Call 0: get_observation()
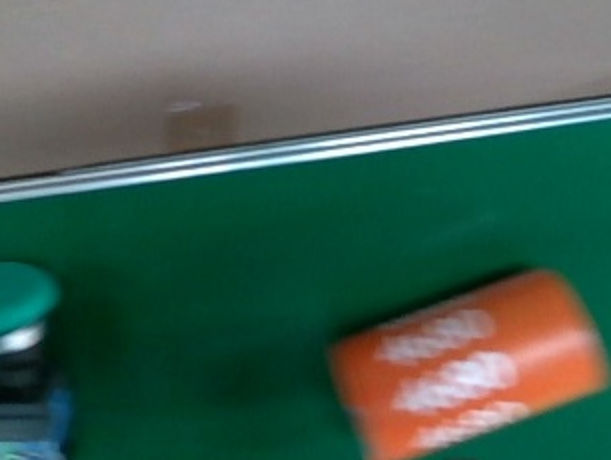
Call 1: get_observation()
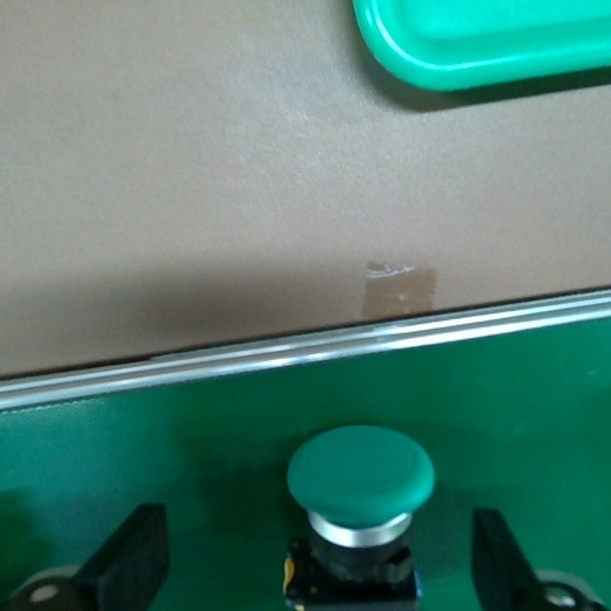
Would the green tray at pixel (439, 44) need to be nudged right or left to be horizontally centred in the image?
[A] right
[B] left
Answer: [B] left
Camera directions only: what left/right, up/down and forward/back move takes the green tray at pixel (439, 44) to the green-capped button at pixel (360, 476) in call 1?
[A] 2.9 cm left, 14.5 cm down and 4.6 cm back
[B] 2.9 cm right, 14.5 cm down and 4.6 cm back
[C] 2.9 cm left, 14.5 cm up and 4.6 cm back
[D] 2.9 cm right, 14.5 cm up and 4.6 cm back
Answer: [A] 2.9 cm left, 14.5 cm down and 4.6 cm back
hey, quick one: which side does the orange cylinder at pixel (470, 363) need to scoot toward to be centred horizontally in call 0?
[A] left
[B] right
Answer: [A] left
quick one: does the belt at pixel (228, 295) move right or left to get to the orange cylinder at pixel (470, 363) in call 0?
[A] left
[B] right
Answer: [B] right
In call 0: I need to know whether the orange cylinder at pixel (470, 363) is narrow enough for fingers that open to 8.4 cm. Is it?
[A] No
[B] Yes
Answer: [B] Yes
